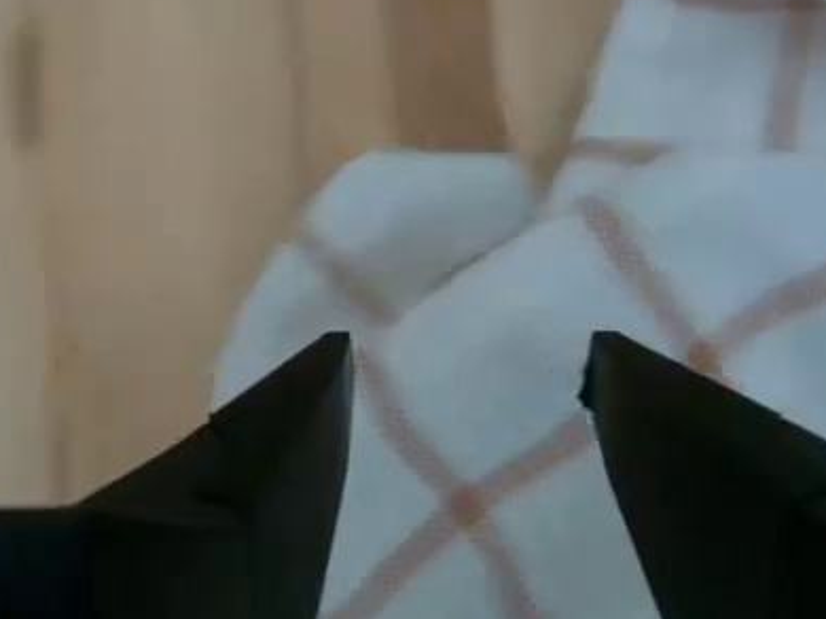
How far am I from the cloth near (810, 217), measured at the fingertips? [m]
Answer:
roughly 0.091 meters
